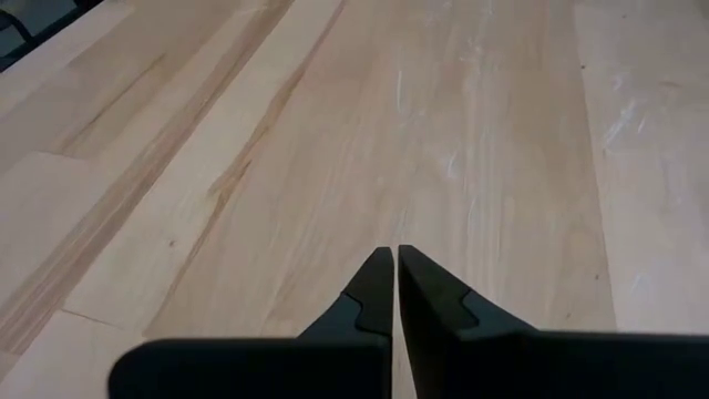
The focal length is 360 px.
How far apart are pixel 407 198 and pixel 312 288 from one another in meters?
0.067

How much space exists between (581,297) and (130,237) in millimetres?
214

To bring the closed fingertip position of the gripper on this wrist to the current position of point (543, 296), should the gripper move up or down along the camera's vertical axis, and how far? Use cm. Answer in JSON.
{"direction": "down", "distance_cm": 2.3}

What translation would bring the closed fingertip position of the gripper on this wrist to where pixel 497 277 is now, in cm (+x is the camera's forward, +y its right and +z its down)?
(5.0, 5.3, 1.6)

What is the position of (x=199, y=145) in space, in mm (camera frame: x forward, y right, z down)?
(217, -94, -34)

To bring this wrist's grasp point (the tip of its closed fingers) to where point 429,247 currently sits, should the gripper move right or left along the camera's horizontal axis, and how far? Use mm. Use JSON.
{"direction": "right", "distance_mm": 25}

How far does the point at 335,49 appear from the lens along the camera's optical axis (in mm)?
273

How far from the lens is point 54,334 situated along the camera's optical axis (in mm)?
152

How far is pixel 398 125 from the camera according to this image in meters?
0.220

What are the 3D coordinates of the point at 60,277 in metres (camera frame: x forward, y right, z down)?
(0.168, -0.140, 0.036)

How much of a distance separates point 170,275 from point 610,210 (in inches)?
8.55

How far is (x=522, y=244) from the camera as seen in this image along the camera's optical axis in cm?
16.8

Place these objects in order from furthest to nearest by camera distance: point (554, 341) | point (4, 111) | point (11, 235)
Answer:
point (4, 111) → point (11, 235) → point (554, 341)

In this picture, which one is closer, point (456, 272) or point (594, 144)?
point (456, 272)

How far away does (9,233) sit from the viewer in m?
0.184

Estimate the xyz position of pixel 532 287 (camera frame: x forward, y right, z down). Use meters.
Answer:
(0.156, 0.078, 0.038)

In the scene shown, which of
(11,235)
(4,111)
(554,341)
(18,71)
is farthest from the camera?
(18,71)

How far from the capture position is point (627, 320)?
146 millimetres

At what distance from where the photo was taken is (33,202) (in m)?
0.196

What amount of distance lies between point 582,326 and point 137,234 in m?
0.209

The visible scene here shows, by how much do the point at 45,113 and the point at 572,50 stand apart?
1.229 feet

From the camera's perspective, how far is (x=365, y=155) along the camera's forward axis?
0.206 m

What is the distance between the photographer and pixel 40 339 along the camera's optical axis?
5.94 inches

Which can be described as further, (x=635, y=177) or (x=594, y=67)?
(x=594, y=67)

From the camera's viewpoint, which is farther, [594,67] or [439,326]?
[594,67]

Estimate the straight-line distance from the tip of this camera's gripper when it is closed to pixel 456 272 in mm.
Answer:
65

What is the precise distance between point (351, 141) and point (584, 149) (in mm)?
134
